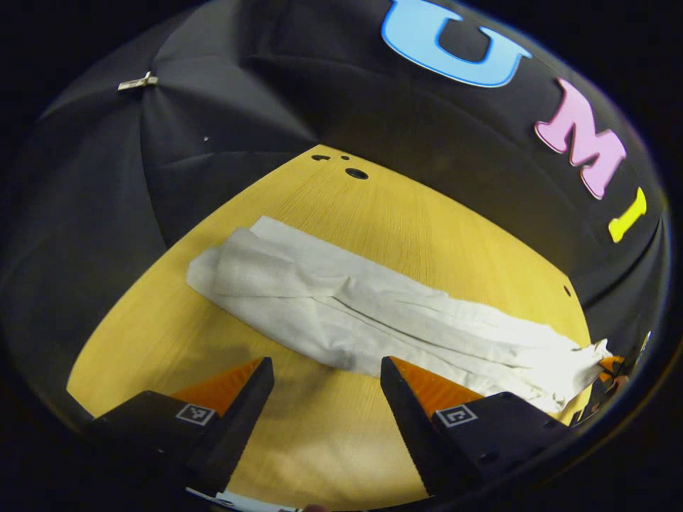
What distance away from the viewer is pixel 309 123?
43.0cm

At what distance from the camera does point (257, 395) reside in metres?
0.095

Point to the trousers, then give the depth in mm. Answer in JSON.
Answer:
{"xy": [372, 313], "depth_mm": 210}

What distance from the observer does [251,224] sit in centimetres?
25.8

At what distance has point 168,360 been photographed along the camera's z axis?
117 mm

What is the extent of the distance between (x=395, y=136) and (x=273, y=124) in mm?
272

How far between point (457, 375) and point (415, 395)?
14.2 cm

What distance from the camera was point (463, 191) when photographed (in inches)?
18.91

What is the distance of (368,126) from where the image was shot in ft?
1.352

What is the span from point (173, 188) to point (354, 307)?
1.510 ft

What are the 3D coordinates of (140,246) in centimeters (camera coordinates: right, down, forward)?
(-42.1, -2.6, 34.0)

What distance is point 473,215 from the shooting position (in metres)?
0.506

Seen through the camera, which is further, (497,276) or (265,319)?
(497,276)

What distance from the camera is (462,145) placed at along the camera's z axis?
37.8cm

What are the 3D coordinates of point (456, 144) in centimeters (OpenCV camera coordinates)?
(24.5, -26.5, 38.2)

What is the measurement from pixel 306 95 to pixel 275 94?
73 millimetres

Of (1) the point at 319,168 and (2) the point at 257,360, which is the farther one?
(1) the point at 319,168

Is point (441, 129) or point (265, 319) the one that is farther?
point (441, 129)
